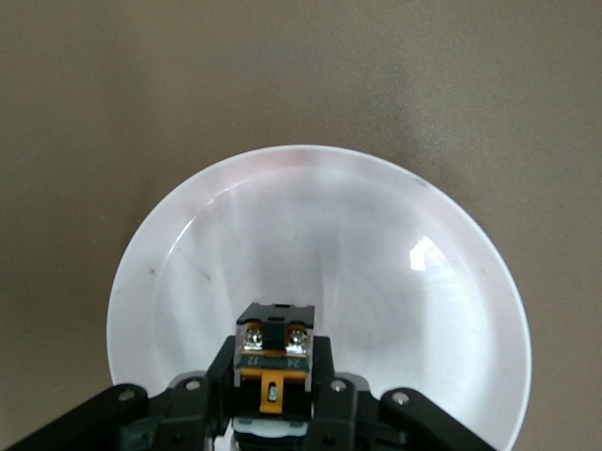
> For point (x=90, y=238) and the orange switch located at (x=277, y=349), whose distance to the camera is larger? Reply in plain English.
Between the orange switch located at (x=277, y=349) and point (x=90, y=238), the one that lies farther from the camera is point (x=90, y=238).
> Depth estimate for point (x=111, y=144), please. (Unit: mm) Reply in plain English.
Relative to the camera, point (x=111, y=144) sits at a depth of 177 mm.
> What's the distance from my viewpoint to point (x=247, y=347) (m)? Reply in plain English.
From the lens, point (x=247, y=347) is about 0.129 m away.
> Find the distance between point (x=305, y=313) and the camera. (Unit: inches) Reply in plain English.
Point (x=305, y=313) has a depth from the camera of 5.7 in.
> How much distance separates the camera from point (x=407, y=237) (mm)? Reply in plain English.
Relative to the camera, point (x=407, y=237) sits at a depth of 159 mm.
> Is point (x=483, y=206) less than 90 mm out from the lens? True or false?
false
